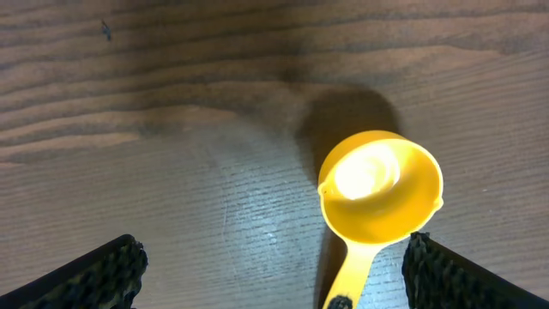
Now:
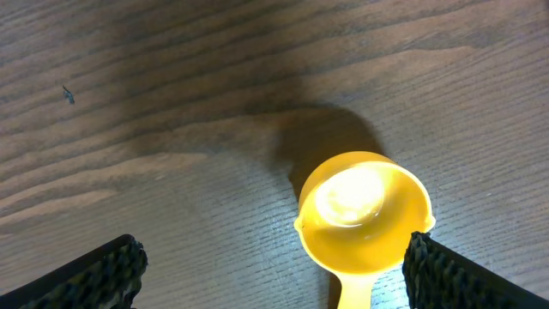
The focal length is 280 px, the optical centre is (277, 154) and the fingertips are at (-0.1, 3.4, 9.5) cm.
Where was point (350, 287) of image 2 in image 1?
[355, 254]
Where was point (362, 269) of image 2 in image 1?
[369, 239]
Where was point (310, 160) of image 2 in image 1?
[335, 134]
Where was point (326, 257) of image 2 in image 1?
[339, 224]
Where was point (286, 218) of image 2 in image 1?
[301, 186]
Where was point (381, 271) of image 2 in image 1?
[386, 243]
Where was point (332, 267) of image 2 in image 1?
[343, 234]
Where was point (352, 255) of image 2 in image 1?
[362, 226]
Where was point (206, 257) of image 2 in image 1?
[218, 213]
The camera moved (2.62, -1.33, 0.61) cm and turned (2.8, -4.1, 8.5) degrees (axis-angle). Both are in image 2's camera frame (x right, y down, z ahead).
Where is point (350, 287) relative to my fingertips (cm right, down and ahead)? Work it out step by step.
Same point in image 1: (355, 254)
Lens distortion: small
Corrected for the turn = (355, 254) rotated by (-2.8, 4.1, -8.5) degrees = (394, 258)
Disparity in x = 394 − 350 = 44 px
Pixels from centre = 394 − 277 = 117 px
Depth = (focal length × move right − pixels from centre × move ahead) / disparity = (280 × 2.62 − 117 × 0.61) / 44 = (733.6 − 71.37) / 44 = 662.23 / 44 = 15.1 cm
Right of the camera = (x − centre x) × depth / focal length = (350 − 277) × 15.1 / 280 = 3.9 cm
Down from the camera = (y − centre y) × depth / focal length = (287 − 154) × 15.1 / 280 = 7.2 cm
From the fingertips = (right, down, depth) − fingertips = (3.9, 7.2, 15.1) − (-0.1, 3.4, 9.5) = (4.0, 3.8, 5.6) cm
Would the fingertips close on that exact spot? no
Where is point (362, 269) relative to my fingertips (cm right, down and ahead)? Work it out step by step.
Same point in image 1: (369, 239)
Lens distortion: small
Corrected for the turn = (369, 239) rotated by (-2.8, 4.1, -8.5) degrees = (407, 240)
Disparity in x = 407 − 362 = 45 px
Pixels from centre = 407 − 277 = 130 px
Depth = (focal length × move right − pixels from centre × move ahead) / disparity = (280 × 2.62 − 130 × 0.61) / 45 = (733.6 − 79.3) / 45 = 654.3 / 45 = 14.5 cm
Right of the camera = (x − centre x) × depth / focal length = (362 − 277) × 14.5 / 280 = 4.4 cm
Down from the camera = (y − centre y) × depth / focal length = (269 − 154) × 14.5 / 280 = 6.0 cm
From the fingertips = (right, down, depth) − fingertips = (4.4, 6.0, 14.5) − (-0.1, 3.4, 9.5) = (4.5, 2.6, 5.0) cm
Would the fingertips close on that exact spot? no
